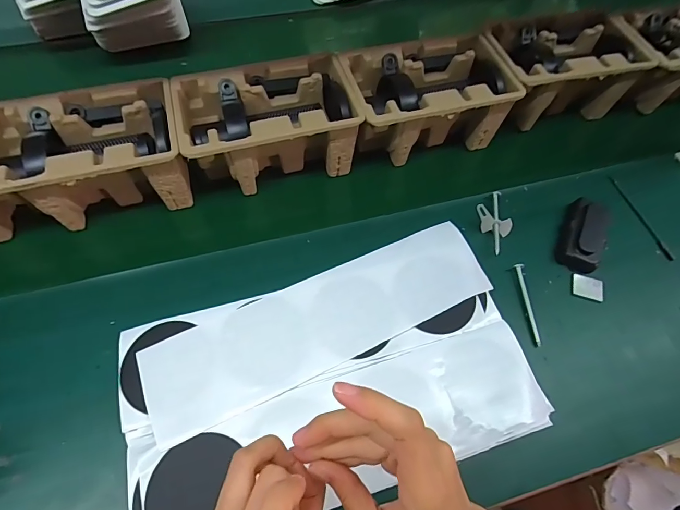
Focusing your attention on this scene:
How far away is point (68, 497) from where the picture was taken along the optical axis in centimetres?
37.1

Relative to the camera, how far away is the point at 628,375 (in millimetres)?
441

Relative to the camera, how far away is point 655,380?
0.444 metres

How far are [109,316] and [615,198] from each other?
27.03 inches

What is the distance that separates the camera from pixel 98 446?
38.8cm

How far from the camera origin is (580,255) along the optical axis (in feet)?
1.641

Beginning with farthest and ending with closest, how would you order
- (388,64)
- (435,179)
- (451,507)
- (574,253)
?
(435,179) → (388,64) → (574,253) → (451,507)

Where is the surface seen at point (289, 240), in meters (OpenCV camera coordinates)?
(-0.066, -0.019, 0.514)

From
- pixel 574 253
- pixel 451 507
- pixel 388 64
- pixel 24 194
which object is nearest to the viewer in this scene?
pixel 451 507

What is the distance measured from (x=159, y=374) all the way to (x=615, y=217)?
60.5 centimetres

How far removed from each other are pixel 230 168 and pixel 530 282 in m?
0.401

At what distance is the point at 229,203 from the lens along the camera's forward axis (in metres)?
0.578

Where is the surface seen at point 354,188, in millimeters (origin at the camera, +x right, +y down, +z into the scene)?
(23, -103, 612)

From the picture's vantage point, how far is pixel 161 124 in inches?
18.70

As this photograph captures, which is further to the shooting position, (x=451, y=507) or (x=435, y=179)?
(x=435, y=179)

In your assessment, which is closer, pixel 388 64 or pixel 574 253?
pixel 574 253

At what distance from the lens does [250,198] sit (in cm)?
58.7

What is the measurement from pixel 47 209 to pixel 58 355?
0.172 metres

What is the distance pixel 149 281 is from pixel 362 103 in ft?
1.131

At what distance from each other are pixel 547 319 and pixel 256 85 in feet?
1.539

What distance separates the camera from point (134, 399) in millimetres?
392

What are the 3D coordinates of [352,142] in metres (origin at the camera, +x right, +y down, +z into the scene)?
(0.017, -0.151, 0.530)
